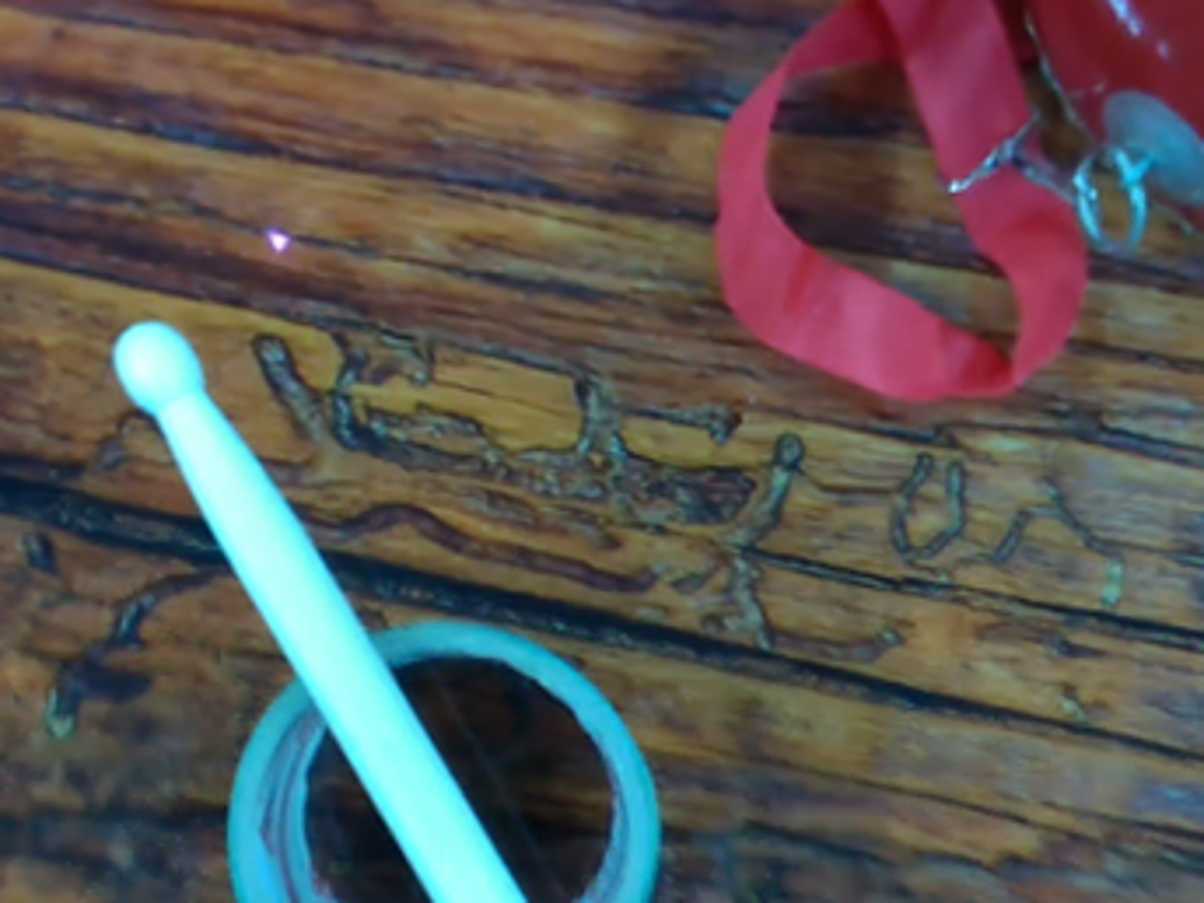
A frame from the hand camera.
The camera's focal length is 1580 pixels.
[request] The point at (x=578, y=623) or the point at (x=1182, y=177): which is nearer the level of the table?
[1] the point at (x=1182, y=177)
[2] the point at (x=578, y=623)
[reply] 2
